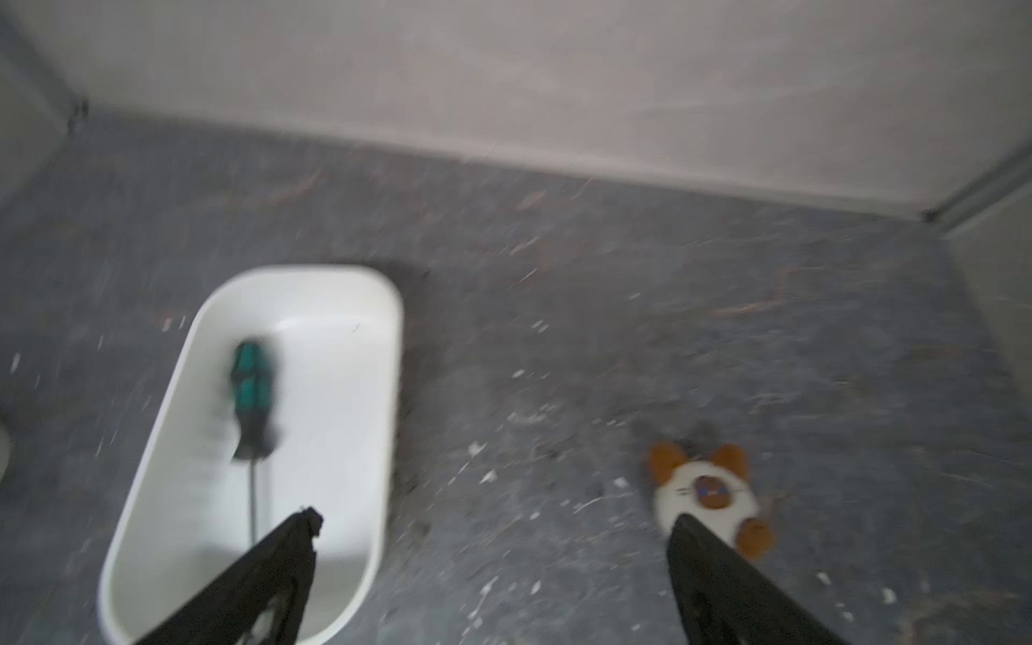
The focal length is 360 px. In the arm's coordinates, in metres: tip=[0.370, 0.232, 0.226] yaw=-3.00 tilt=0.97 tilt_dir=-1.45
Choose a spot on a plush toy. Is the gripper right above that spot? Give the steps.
Plush toy: at (704, 489)
Spot straight below the gripper: (494, 536)
Offset right in the image ~ 0.158 m
Offset up in the image ~ 0.030 m
Image right, in the arm's axes = (cos(yaw), sin(yaw)) = (cos(-3.00), sin(-3.00)) = (-0.990, -0.141)
Image up, in the arm's axes = (-sin(yaw), cos(yaw)) = (0.141, -0.990)
Move = offset right * image right + offset up * image up = 0.158 * (-0.990, -0.141) + 0.030 * (0.141, -0.990) = (-0.152, -0.052) m
Goal = tip + move = (0.370, 0.232) + (-0.152, -0.052) = (0.218, 0.180) m
Length of the move = sqrt((-0.152)**2 + (-0.052)**2) = 0.161 m
Lined up (within 0.02 m)? 0.161 >= 0.02, so no
